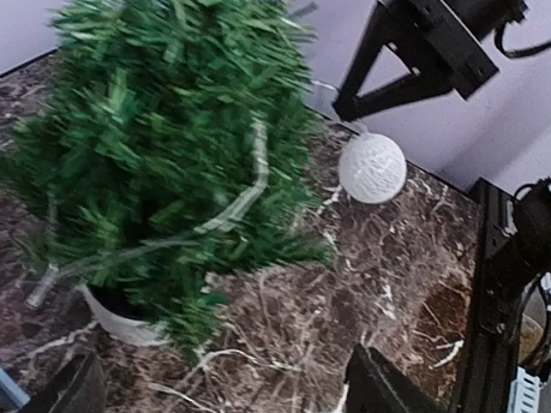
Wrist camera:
<question>in the frame, does the white woven ball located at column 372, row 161 sit left or right of the round white pot located at column 135, row 331?</question>
<answer>right</answer>
<question>Moving the round white pot located at column 135, row 331 toward the white woven ball: up or down, as seen in the picture?</question>
<answer>up</answer>
